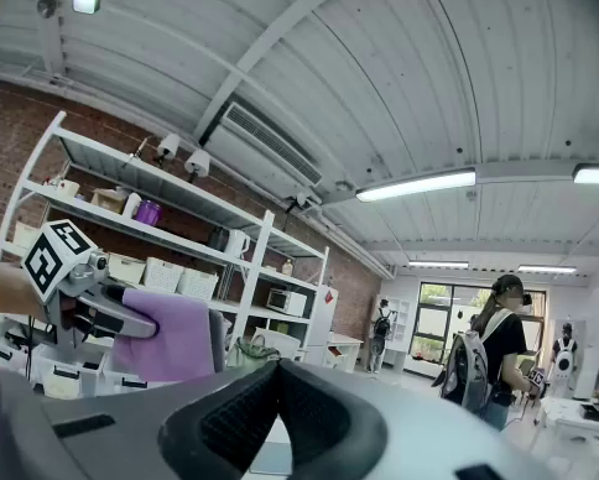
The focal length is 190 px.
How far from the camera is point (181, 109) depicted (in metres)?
1.58

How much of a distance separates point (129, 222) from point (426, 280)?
6.15 meters

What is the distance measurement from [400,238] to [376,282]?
2.00 meters

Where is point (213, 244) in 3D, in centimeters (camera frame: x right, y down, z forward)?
(-72.2, 2.4, 147.6)

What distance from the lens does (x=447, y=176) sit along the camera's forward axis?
1409 millimetres

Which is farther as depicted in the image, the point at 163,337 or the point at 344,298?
the point at 344,298

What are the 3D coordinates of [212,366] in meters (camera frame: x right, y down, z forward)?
(-0.114, 0.166, 0.195)

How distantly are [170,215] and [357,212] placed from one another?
9.104 feet

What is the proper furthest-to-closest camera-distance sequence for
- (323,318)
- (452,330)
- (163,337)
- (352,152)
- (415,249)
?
(452,330)
(415,249)
(323,318)
(352,152)
(163,337)

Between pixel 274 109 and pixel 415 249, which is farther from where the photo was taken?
pixel 415 249

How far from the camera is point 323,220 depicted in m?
2.87

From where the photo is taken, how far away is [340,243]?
11.752 ft

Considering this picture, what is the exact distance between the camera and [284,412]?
3.24 inches

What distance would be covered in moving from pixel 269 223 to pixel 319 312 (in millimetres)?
1364

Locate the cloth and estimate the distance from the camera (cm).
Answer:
(168, 337), 18.4 cm

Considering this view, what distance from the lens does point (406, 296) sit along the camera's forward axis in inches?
189.47

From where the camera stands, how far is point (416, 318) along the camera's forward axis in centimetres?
466.1

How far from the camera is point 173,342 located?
0.18 meters
